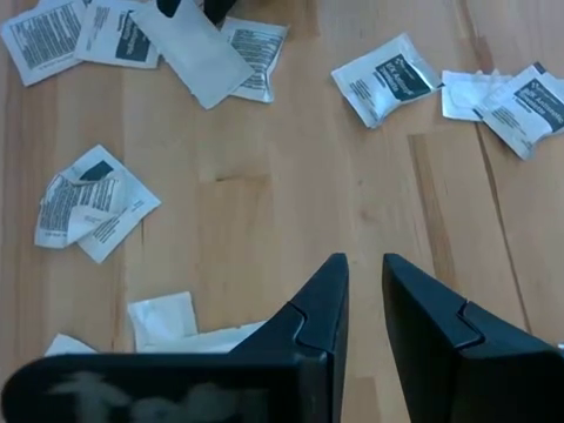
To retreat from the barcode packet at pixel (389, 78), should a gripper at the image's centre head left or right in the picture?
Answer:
left
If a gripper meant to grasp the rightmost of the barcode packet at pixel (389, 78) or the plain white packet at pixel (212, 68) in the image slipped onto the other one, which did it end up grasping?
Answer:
the plain white packet
